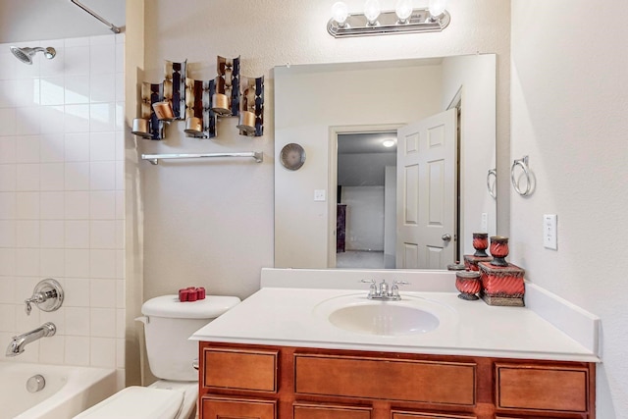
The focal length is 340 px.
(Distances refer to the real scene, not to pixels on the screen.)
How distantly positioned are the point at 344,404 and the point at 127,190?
54.7 inches

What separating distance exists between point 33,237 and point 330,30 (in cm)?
180

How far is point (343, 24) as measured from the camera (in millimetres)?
1546

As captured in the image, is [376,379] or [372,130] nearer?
[376,379]

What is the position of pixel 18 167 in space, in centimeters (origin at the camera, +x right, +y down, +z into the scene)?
(-152, -22, 172)

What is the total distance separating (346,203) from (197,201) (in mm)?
762

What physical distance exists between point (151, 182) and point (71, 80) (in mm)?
629

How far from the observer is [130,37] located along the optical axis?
65.6 inches

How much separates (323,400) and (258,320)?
13.2 inches

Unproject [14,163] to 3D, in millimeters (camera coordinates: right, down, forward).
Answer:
(-1539, -237, 1720)

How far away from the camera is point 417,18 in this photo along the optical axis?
1.51 metres

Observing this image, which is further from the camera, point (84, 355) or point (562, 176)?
point (84, 355)

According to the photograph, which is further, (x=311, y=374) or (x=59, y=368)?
(x=59, y=368)

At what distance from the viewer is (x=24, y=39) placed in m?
1.74

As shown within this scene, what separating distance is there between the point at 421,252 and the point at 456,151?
494 millimetres

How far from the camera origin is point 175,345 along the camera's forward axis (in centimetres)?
151

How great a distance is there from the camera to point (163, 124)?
1.72 m

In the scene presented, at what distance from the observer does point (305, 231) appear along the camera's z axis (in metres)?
1.64

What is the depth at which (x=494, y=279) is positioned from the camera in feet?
4.29

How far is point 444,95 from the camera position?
1.55 metres

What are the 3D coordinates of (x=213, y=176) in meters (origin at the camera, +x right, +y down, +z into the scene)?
(-0.51, -0.17, 1.71)
